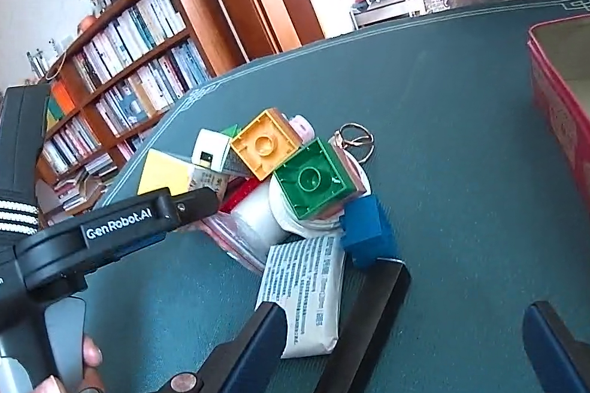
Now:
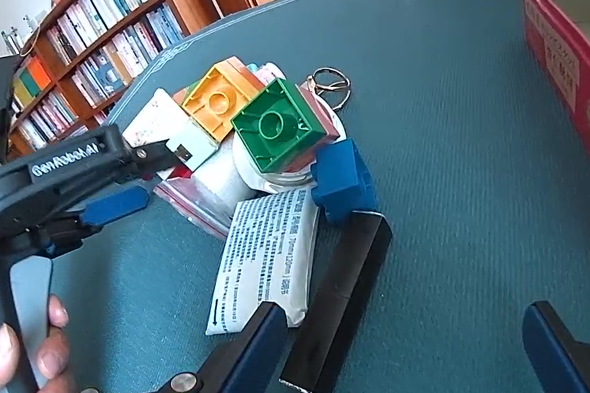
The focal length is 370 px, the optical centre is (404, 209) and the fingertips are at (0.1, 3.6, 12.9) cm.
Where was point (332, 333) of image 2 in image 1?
[358, 360]
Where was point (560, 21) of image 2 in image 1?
[559, 84]
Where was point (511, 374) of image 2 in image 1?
out of view
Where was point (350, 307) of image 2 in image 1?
[374, 338]
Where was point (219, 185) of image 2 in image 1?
[256, 222]
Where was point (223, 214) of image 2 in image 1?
[259, 250]
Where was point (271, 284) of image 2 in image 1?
[306, 317]
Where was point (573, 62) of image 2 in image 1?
[571, 123]
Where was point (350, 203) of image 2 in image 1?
[374, 251]
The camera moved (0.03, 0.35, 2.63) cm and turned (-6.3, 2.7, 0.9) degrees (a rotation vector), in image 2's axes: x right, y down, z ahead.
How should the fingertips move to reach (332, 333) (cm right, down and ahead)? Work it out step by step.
Match in image 1: (358, 360)
Lens distortion: too large to triangulate
Depth by eye ≈ 13.7 cm
Right of the camera ≈ -2.8 cm
Down from the camera ≈ 4.8 cm
From the fingertips = (right, down, depth) − fingertips = (-2.8, 4.8, 13.7) − (0.1, 3.6, 12.9) = (-2.9, 1.2, 0.8) cm
Between the fingers? maybe
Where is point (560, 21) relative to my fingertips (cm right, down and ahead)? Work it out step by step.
Match in image 1: (559, 84)
Lens distortion: too large to triangulate
Depth by eye ≈ 15.5 cm
Right of the camera ≈ 7.8 cm
Down from the camera ≈ -9.4 cm
From the fingertips = (right, down, depth) − fingertips = (7.8, -9.4, 15.5) − (0.1, 3.6, 12.9) = (7.7, -13.0, 2.6) cm
Between the fingers? no
